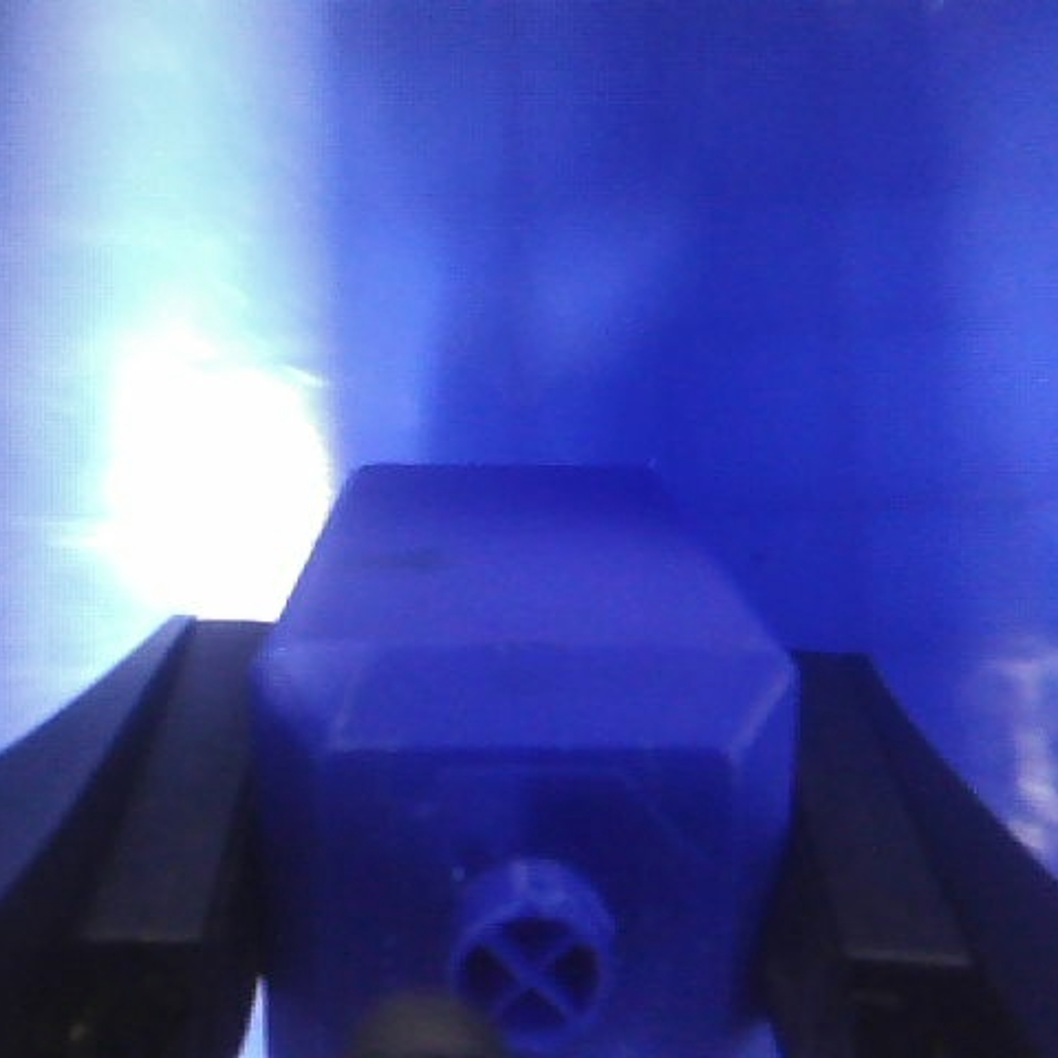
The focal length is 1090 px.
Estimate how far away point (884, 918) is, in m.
0.08
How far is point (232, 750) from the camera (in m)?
0.09
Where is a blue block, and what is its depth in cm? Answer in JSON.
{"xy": [527, 715], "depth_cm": 8.1}
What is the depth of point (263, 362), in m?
0.19
